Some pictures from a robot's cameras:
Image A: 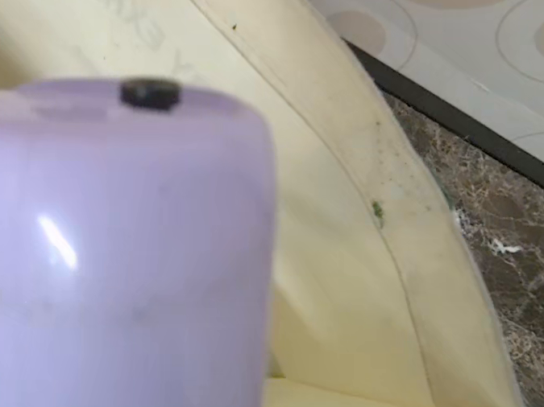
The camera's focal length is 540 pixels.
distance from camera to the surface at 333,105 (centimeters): 20.1
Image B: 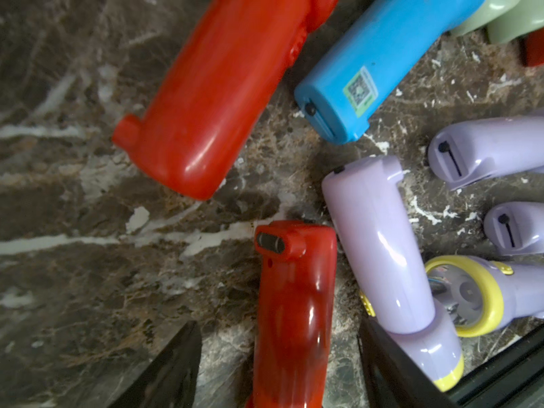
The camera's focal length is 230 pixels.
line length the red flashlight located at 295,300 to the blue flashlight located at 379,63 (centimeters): 10.7
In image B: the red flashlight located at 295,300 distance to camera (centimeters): 10.0
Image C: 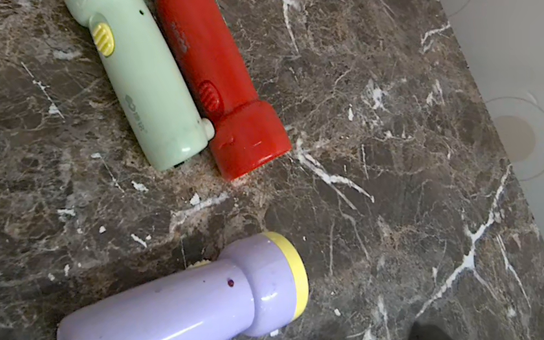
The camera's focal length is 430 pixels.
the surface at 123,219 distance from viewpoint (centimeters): 22.7
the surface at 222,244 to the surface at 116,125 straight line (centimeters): 9.1
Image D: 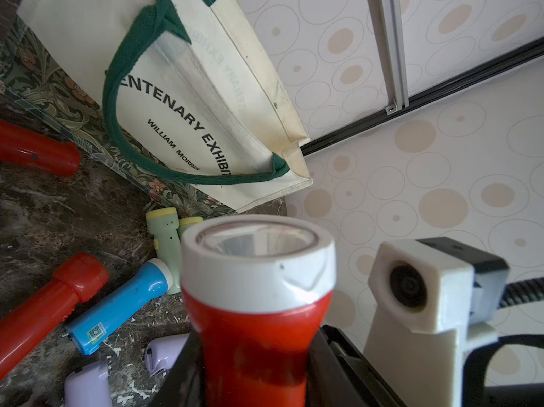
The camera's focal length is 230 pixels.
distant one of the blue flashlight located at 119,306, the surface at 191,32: surface at 191,32
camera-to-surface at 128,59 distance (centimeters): 16.5
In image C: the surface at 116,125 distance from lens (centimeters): 23.4
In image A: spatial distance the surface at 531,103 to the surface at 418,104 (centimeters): 8.7
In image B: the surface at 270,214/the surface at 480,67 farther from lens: surface at 480,67
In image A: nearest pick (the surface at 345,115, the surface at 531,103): surface at 345,115
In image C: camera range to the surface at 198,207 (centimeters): 25.9
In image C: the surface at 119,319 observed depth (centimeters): 18.6
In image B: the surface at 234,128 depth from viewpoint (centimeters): 8.6
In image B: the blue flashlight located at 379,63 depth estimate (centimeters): 10.3
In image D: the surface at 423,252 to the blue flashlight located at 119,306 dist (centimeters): 29.7
